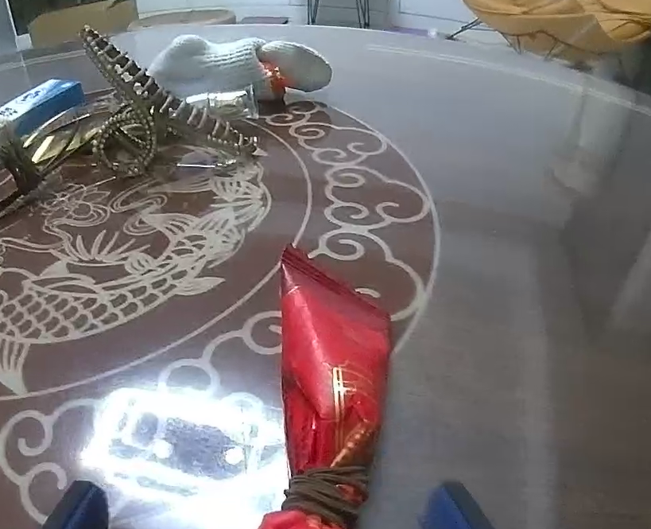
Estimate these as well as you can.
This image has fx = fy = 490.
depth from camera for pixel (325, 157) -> 24.6 centimetres
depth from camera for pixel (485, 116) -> 30.4 centimetres
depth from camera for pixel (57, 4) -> 275.9 centimetres
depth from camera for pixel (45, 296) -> 16.7 centimetres
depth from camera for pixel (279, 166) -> 23.8 centimetres
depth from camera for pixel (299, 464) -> 10.4 centimetres
